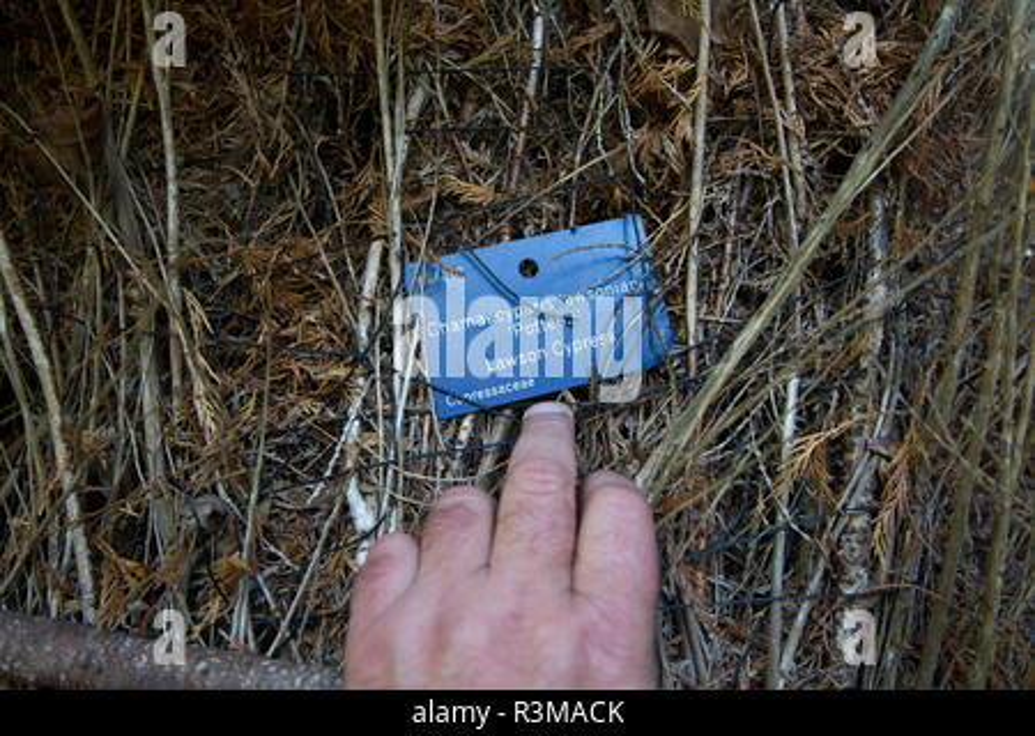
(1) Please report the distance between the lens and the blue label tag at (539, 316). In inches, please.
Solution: That's 11.8 inches.
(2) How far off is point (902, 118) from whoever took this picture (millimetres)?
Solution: Depth: 279 millimetres.
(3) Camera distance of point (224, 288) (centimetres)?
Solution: Roughly 30.9 centimetres from the viewpoint.
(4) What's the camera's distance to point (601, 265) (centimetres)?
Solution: About 30.0 centimetres.
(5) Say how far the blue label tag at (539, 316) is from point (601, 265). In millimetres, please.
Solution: My estimate is 25 millimetres.
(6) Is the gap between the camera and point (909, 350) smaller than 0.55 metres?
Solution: yes
